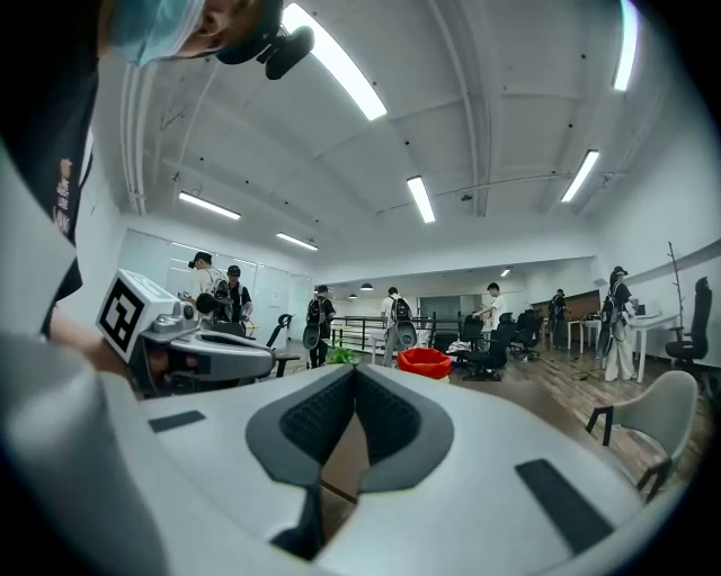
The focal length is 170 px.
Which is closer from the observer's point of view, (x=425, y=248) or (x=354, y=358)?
(x=354, y=358)

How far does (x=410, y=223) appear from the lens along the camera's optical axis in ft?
13.91

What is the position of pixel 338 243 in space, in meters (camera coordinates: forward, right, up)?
(5.638, -0.699, 1.307)

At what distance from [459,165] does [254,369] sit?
351.4 cm

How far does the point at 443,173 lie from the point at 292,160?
2.72 metres

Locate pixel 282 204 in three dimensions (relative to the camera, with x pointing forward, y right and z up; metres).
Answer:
(3.674, -1.852, 1.879)

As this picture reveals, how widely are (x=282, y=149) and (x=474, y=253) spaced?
14.226 ft

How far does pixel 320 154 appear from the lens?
8.035 feet

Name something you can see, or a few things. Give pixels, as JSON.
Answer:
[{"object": "container", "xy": [424, 361]}]

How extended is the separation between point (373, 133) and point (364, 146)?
0.29 metres

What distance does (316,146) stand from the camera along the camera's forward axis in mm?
2295

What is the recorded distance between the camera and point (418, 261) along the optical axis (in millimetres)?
4083

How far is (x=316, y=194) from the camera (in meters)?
3.48

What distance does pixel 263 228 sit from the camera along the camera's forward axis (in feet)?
14.44

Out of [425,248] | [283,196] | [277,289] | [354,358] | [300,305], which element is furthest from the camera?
[300,305]

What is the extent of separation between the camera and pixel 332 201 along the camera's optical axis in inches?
146.94

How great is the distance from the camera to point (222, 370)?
116 mm

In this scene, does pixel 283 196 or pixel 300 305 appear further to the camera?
pixel 300 305
